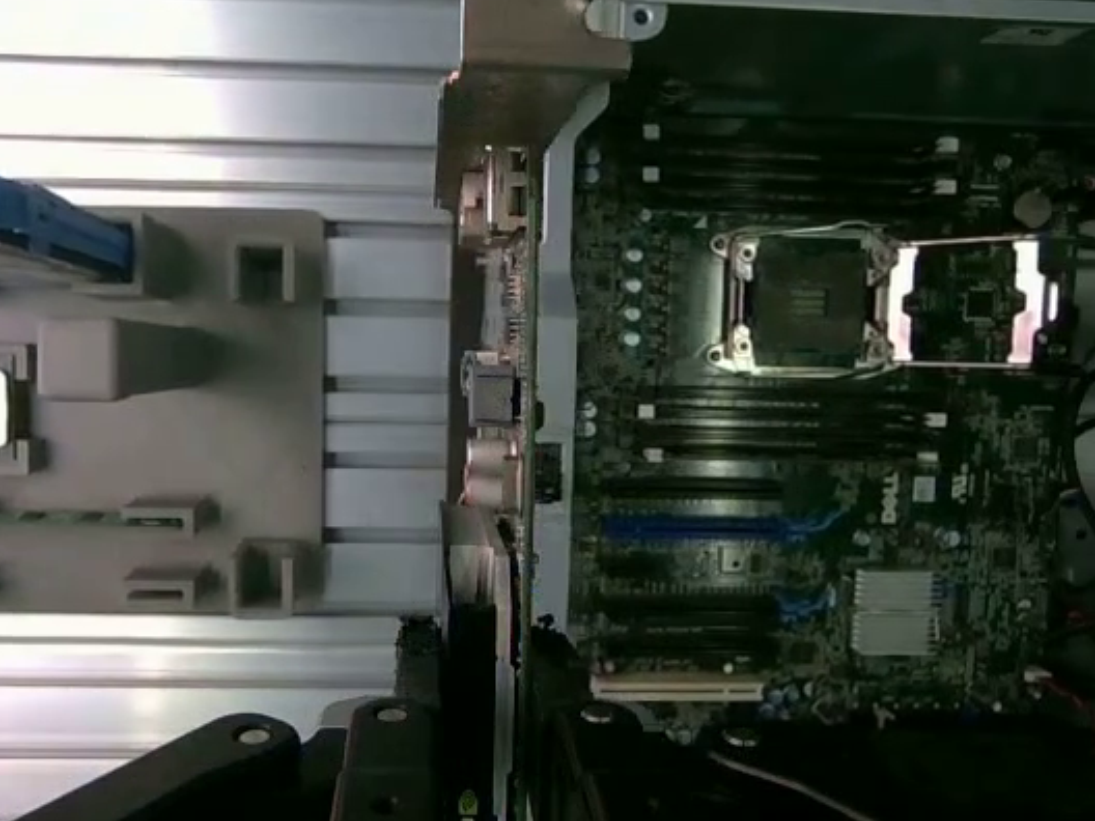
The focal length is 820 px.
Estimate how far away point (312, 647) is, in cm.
43.5
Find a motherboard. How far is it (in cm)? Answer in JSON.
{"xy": [828, 305], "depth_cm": 41.1}
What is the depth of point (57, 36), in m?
0.411
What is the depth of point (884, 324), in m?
0.407
